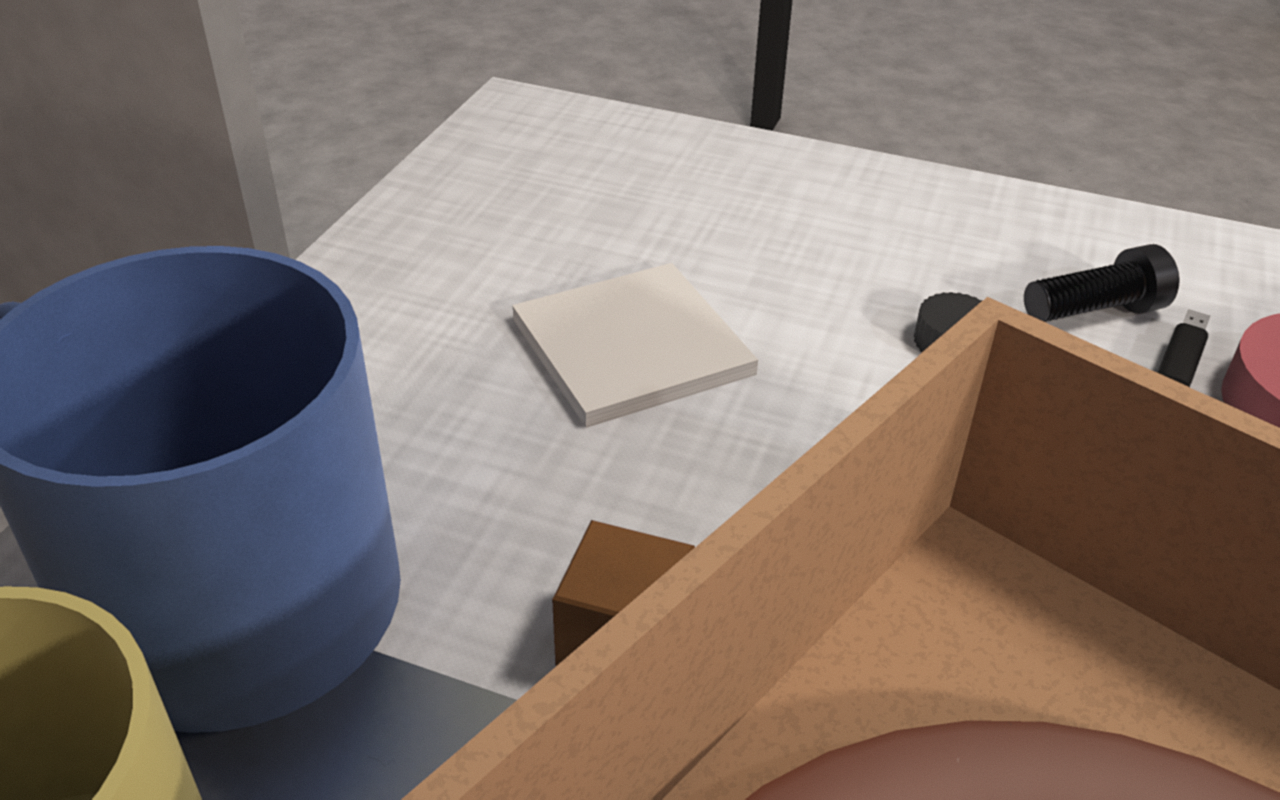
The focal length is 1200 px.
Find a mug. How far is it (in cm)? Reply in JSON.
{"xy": [231, 535], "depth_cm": 26.9}
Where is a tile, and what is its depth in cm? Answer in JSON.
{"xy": [632, 343], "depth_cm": 42.5}
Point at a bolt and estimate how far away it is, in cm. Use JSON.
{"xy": [1109, 286], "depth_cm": 43.9}
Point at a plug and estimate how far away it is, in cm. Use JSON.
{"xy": [1185, 348], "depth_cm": 42.1}
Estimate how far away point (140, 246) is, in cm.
144.1
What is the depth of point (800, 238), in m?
0.491
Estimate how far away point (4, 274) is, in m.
1.576
